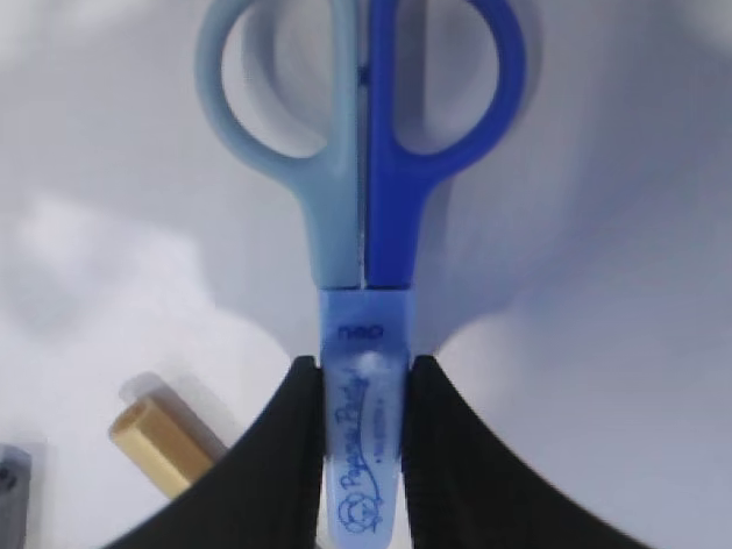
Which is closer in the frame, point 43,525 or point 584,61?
point 584,61

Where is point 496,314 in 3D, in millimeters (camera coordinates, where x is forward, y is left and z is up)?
(123, -28, -9)

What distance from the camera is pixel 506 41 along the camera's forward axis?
0.300 feet

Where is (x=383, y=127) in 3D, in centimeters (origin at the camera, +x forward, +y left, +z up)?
(9.1, -0.3, 2.4)

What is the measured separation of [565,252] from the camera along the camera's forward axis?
11.6 centimetres

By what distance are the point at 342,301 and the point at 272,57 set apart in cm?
4.4

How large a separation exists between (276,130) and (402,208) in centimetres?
2.8

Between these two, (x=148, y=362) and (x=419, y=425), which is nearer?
(x=419, y=425)

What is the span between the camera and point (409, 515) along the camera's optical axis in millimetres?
112

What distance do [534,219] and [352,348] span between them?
0.044 metres

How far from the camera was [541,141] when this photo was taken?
10.5 centimetres

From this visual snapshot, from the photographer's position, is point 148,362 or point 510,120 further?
point 148,362

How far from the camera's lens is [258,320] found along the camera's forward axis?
124 mm

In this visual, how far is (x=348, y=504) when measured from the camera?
12.0cm

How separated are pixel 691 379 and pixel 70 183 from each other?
0.453 ft

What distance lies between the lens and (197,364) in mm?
130

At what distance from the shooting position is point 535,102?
10.1cm

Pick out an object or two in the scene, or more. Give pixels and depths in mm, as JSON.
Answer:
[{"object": "blue scissors", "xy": [362, 229], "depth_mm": 100}]
